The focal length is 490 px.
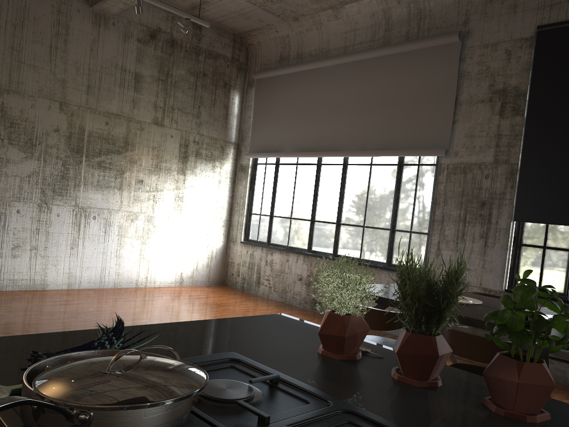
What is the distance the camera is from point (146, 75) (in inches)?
350

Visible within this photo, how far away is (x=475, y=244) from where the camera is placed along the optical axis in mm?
6729

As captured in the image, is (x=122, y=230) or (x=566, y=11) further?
(x=122, y=230)

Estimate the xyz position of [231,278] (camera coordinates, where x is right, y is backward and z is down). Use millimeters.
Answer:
(-1126, -10449, 1048)

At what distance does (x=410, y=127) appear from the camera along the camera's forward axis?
24.7 ft

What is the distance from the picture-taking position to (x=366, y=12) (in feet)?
26.8

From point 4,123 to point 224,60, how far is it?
14.4 ft

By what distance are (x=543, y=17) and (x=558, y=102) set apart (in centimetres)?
115

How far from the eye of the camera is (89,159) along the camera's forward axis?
27.3 ft

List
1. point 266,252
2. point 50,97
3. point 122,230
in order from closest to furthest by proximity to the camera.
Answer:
1. point 50,97
2. point 122,230
3. point 266,252

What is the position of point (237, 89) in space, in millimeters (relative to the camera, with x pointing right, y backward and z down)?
(-985, -10337, -2928)

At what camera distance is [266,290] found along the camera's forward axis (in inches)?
380

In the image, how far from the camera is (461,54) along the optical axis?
23.1ft

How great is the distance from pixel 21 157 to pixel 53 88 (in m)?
1.22

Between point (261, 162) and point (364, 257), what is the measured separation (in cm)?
324

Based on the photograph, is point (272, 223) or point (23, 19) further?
point (272, 223)

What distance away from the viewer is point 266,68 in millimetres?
10055

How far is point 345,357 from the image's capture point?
1328 millimetres

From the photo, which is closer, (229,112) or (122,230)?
(122,230)

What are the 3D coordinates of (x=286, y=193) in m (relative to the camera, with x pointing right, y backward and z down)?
(0.04, -9.57, -0.70)

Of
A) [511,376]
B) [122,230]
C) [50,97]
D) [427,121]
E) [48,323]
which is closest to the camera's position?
[511,376]

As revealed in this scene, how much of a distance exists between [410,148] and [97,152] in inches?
204

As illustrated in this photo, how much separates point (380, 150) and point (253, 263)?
3623 mm
